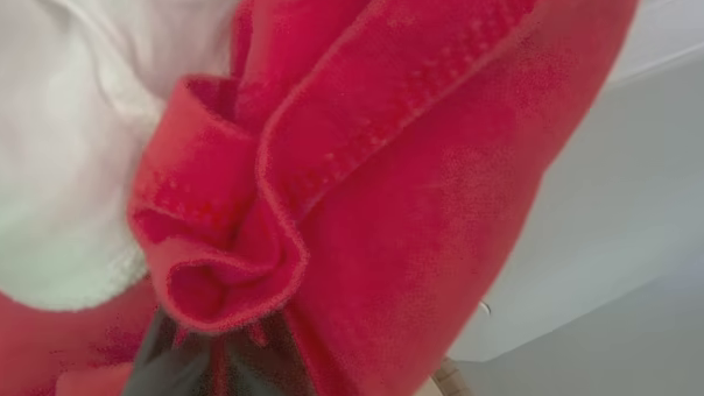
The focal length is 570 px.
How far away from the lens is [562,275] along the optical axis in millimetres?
365

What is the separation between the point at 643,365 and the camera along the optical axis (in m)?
0.575

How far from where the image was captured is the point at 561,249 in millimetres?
336

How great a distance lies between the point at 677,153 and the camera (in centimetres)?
26.3

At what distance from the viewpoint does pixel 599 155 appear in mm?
255

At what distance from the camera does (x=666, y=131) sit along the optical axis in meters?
0.247

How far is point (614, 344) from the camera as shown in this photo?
1.889ft
